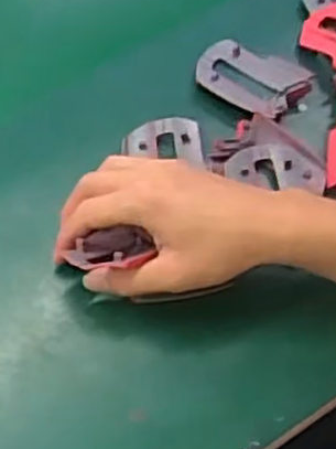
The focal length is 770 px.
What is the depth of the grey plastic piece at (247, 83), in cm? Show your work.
Opposite edges: (196, 61), (305, 98)
Physical size ≈ 8.5 cm
Size in pixels = √((305 − 196)² + (98 − 61)²) = 115 px
Depth = focal length × physical size ÷ size in pixels = 770 × 8.5 ÷ 115 = 56.9 cm
